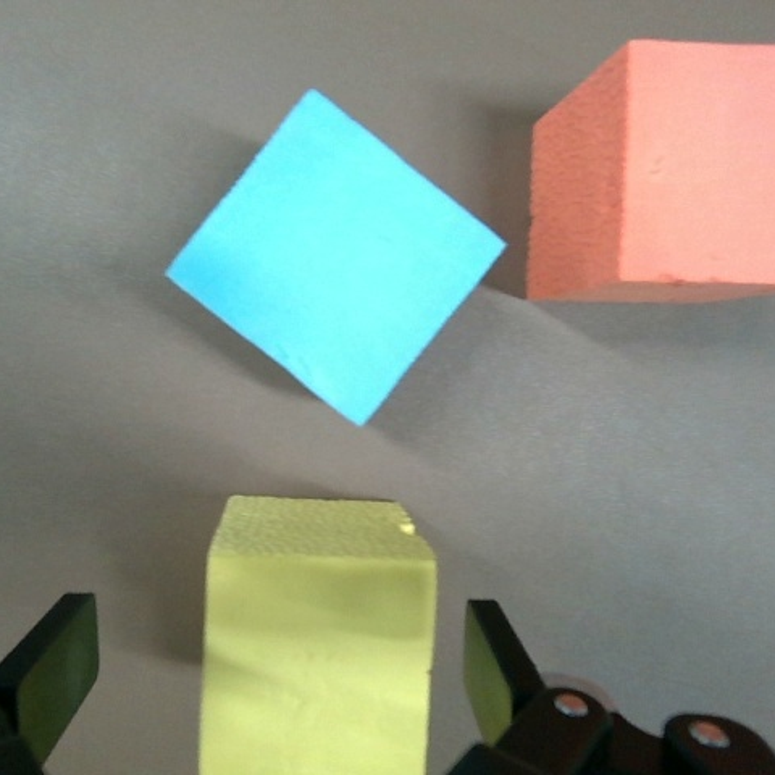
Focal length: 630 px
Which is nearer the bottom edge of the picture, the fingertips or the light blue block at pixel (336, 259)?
The fingertips
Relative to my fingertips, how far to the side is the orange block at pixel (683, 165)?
10.0 centimetres right
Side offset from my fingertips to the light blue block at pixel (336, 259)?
1.4 centimetres right
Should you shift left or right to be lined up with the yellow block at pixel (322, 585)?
Right
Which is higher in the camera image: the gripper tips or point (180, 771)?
The gripper tips
